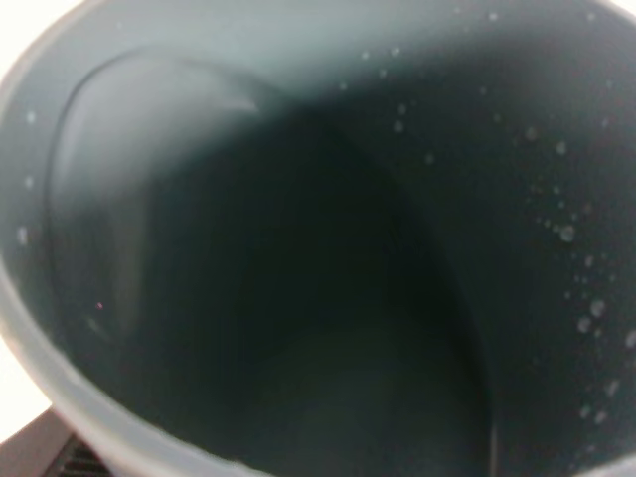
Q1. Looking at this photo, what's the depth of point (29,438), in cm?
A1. 8.2 cm.

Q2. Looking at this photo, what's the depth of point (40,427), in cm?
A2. 8.4 cm.

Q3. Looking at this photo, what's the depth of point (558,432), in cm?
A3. 10.2 cm.

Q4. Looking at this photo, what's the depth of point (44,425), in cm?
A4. 8.4 cm.

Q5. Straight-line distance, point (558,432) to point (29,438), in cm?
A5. 8.1 cm.

